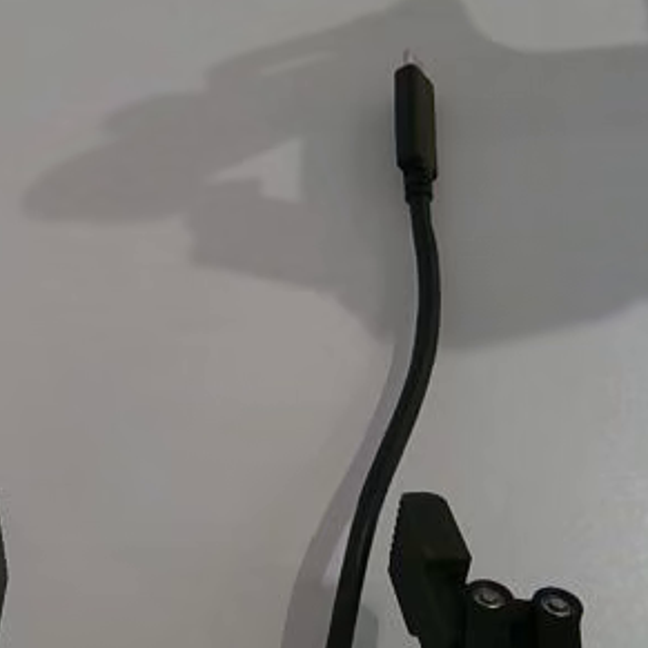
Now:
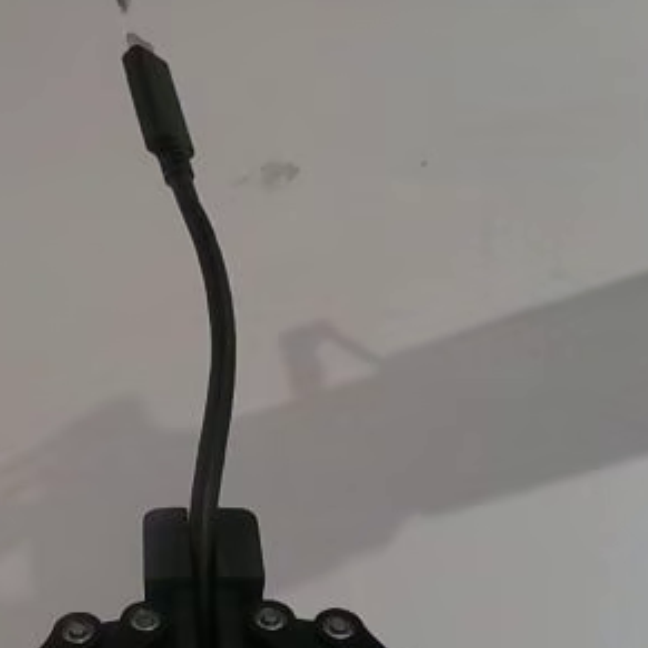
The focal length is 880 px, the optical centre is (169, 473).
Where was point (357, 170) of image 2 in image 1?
out of view
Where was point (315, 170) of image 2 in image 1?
out of view
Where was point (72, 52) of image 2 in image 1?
out of view
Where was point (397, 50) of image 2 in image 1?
out of view
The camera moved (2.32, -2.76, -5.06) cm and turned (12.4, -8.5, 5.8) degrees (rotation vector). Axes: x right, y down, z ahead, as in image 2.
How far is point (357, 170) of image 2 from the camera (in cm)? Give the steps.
Match in image 1: out of view, so can't triangulate
Estimated depth: about 46.8 cm
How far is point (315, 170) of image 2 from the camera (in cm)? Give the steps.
Match in image 1: out of view, so can't triangulate
Estimated depth: about 47.7 cm
